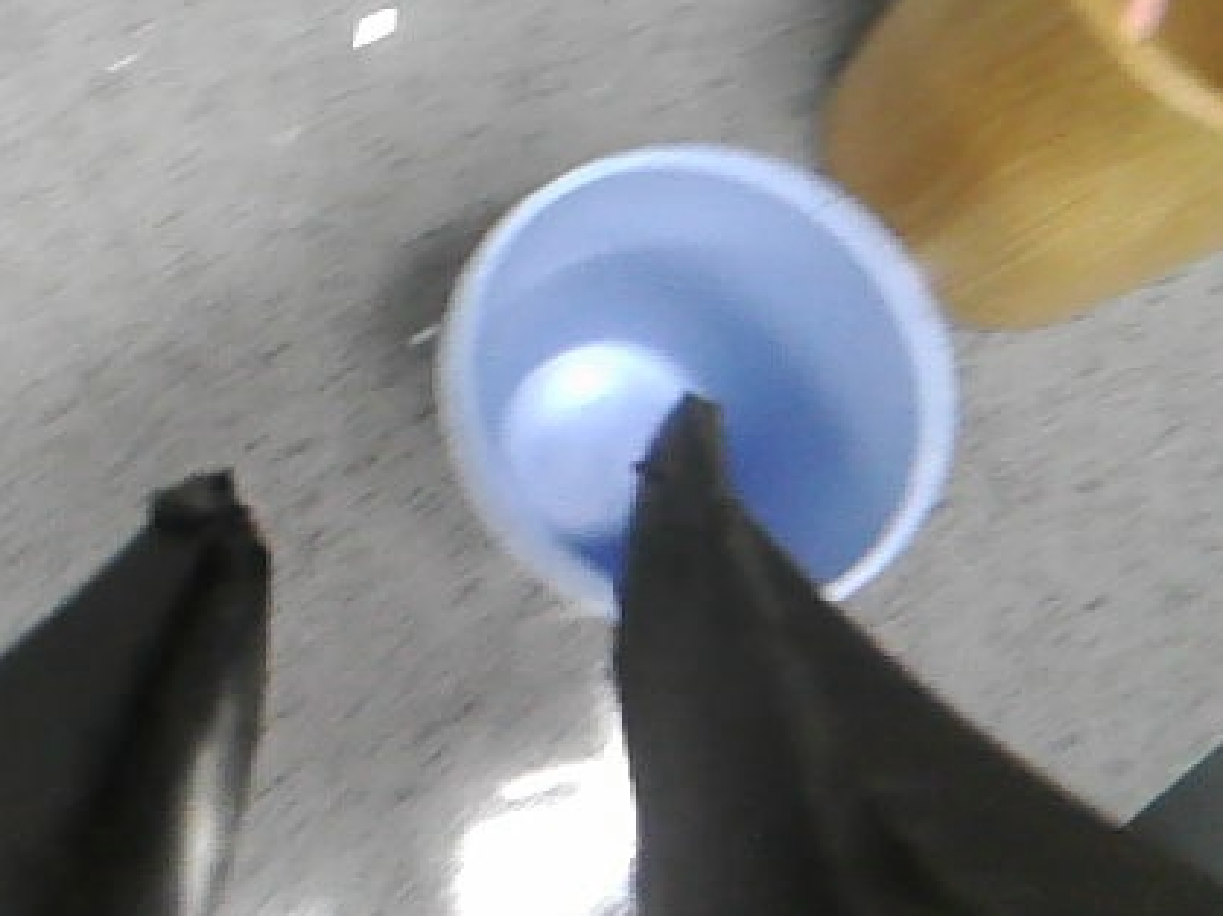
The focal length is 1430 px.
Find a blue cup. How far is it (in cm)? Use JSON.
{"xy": [661, 275], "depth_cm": 28.1}
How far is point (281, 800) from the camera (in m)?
0.30
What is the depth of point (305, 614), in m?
0.31
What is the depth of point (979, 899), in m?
0.06
